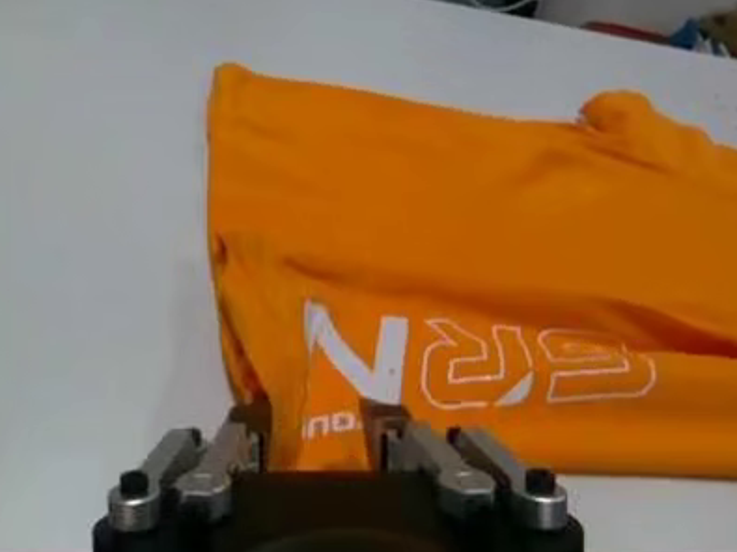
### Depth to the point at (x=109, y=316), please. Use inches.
Around 10.7 inches

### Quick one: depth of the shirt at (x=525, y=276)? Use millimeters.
Around 369 millimeters

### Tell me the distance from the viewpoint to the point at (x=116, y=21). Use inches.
Around 18.4 inches

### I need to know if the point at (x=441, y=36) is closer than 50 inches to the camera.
Yes

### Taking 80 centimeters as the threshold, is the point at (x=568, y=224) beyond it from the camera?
No

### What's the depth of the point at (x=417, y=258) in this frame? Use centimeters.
Around 35.4 centimeters

